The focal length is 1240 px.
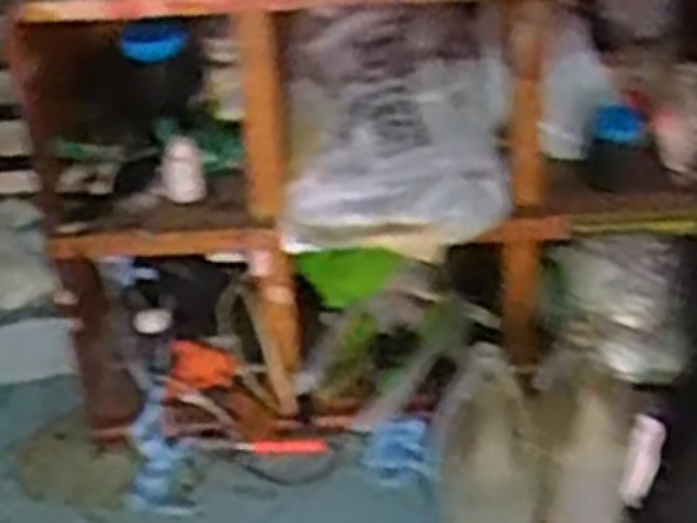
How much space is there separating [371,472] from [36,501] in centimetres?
49.2

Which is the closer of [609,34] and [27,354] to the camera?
[609,34]

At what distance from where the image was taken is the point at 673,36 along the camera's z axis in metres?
1.74

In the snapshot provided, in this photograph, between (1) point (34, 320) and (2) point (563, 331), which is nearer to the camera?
(2) point (563, 331)

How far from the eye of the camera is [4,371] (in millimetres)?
2140

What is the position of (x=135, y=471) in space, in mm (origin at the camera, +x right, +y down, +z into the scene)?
(-318, 310, 1869)

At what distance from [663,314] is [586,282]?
0.12 metres

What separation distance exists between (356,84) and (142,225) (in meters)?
0.36

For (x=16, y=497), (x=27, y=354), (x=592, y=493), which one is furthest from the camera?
(x=27, y=354)

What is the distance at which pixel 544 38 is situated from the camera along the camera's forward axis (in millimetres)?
1677

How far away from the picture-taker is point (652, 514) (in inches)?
66.98

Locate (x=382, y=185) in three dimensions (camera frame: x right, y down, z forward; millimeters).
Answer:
(45, -102, 1671)

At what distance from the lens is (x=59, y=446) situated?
6.149ft

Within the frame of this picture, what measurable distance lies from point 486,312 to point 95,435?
2.052 ft

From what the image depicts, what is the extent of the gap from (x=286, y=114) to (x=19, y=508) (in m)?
0.71

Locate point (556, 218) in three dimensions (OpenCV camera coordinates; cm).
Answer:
(27.4, -5.8, 165.4)

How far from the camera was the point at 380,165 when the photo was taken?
66.07 inches

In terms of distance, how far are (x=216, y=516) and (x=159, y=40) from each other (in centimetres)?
68.9

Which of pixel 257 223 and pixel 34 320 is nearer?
pixel 257 223

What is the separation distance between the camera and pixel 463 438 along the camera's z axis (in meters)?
1.59

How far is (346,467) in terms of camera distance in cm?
187.5

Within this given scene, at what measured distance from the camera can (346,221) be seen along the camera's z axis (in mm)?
1666

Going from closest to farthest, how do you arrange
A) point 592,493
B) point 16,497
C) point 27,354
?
point 592,493
point 16,497
point 27,354
